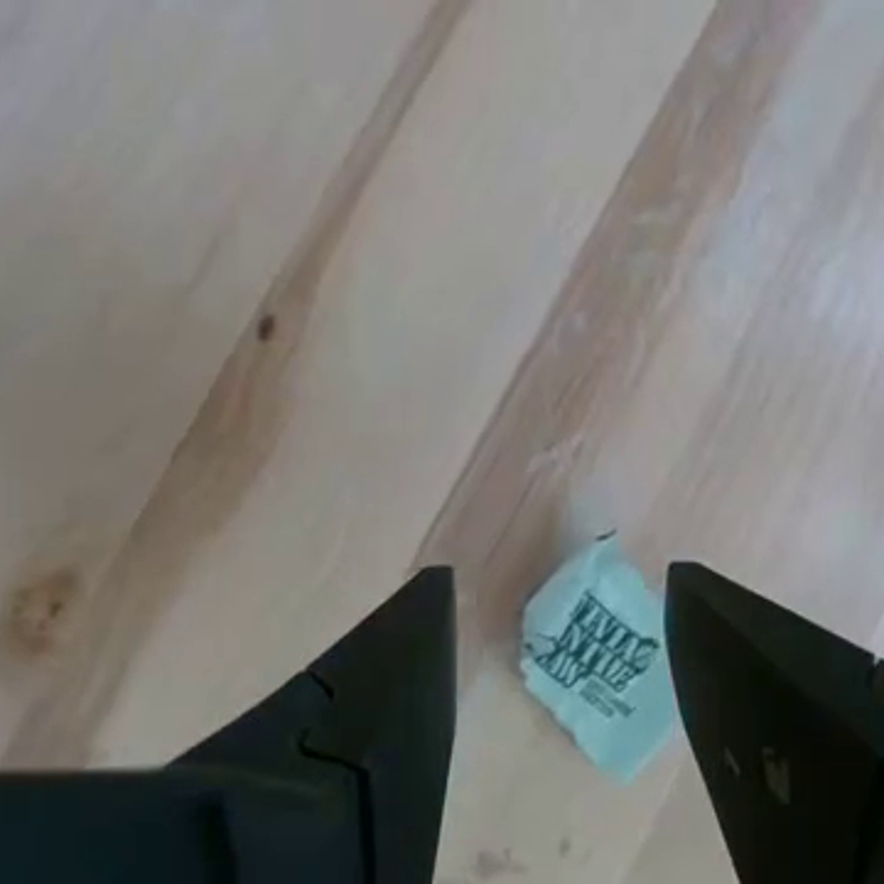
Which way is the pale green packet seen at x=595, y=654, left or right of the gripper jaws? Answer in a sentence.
The pale green packet seen at x=595, y=654 is positioned to the gripper's right.
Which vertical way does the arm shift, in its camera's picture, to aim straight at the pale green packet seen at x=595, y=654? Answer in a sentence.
In the wrist camera image, pointing straight at the pale green packet seen at x=595, y=654 requires the gripper to move down.
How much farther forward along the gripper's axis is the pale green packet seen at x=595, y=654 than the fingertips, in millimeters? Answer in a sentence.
Ignoring sideways offset, the pale green packet seen at x=595, y=654 is ahead of the fingertips along the gripper's pointing direction by 51 millimeters.
